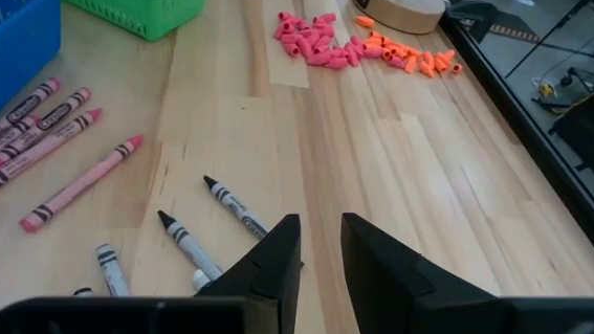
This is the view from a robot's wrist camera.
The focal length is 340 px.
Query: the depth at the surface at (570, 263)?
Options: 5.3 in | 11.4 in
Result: 11.4 in
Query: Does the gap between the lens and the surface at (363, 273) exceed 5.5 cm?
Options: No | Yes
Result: Yes
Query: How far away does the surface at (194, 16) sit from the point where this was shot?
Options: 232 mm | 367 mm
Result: 367 mm
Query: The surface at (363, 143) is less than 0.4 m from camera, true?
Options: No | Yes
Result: Yes
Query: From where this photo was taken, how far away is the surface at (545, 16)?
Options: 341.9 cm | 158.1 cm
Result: 341.9 cm
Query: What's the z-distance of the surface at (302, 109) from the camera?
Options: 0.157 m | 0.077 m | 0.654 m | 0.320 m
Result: 0.320 m
